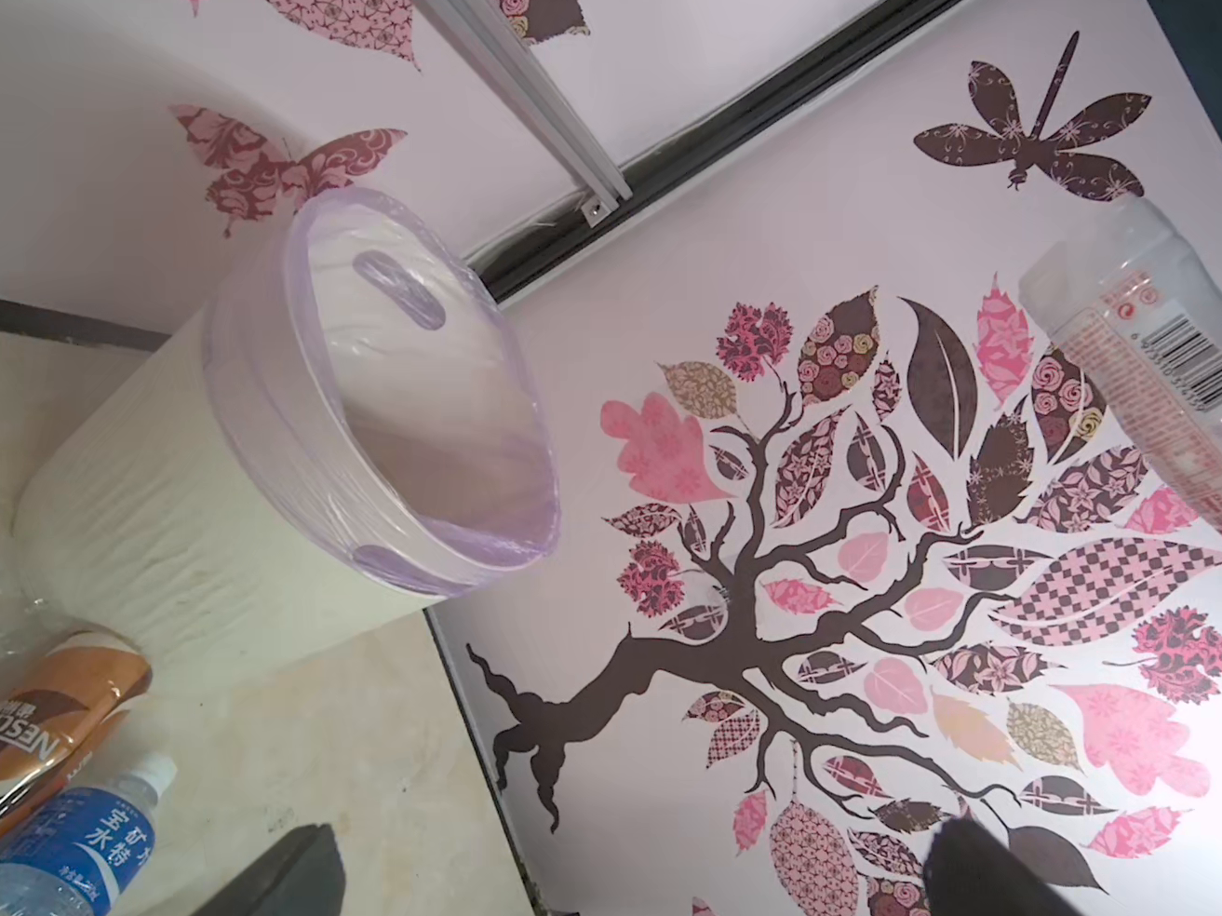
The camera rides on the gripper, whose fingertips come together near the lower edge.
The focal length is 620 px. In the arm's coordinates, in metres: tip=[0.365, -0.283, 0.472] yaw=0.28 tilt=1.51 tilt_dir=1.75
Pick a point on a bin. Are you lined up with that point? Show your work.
Bin: pixel (142, 533)
Going straight down, the gripper lands: left of the image
Error right in the image ≈ -0.045 m, ignoring height (the point only appears right of the landing spot because of the viewpoint)
Error up in the image ≈ 0.259 m
Image right, in the arm's axes = (cos(yaw), sin(yaw)) = (cos(0.28), sin(0.28)) = (0.961, 0.276)
Image up, in the arm's axes = (-sin(yaw), cos(yaw)) = (-0.276, 0.961)
Move = error right × image right + error up × image up = -0.045 × (0.961, 0.276) + 0.259 × (-0.276, 0.961) = (-0.115, 0.236) m
Target = tip + move = (0.365, -0.283) + (-0.115, 0.236) = (0.250, -0.047) m
Distance to move = √((-0.115)² + 0.236²) = 0.263 m
Lined up (within 0.02 m)? 0.263 ≥ 0.02, so no
